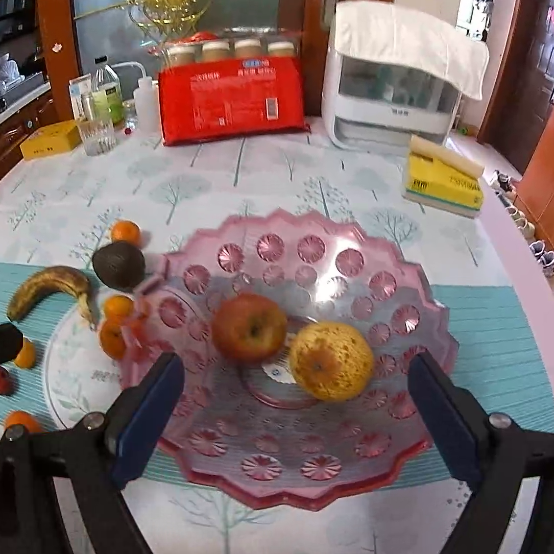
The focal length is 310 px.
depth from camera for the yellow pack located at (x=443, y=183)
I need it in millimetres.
437 mm
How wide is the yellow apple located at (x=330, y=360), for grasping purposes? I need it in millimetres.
69 mm
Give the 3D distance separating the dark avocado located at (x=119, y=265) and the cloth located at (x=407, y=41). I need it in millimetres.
534 mm
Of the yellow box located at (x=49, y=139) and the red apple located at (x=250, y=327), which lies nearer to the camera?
the red apple
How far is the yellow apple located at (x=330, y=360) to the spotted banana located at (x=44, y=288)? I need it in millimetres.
345 mm
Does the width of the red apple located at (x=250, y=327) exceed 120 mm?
no
